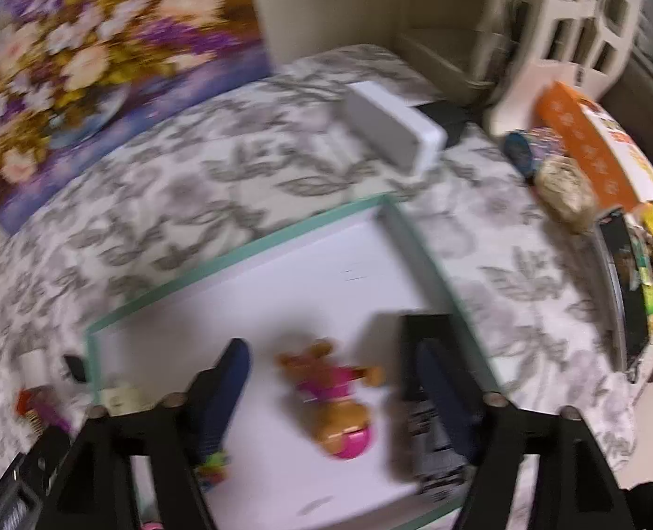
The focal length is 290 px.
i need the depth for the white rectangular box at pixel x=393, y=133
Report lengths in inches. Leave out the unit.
9.3
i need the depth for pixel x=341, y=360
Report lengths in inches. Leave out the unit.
7.6
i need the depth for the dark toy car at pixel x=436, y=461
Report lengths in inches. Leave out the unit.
5.5
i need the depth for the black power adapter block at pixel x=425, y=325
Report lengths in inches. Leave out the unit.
6.8
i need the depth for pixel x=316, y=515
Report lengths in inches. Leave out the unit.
5.8
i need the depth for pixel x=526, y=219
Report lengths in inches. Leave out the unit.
9.1
